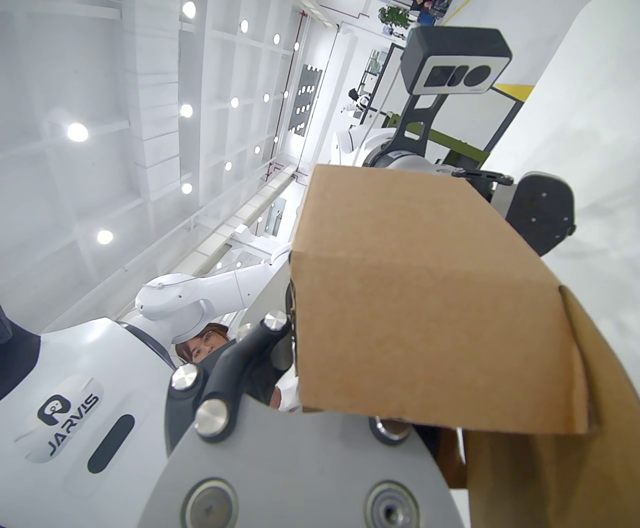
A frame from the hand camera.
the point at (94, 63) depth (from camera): 2.90 m
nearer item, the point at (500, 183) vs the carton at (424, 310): The carton at (424, 310)
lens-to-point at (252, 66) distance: 4.85 m
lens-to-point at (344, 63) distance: 5.08 m
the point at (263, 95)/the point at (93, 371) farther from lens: The point at (263, 95)
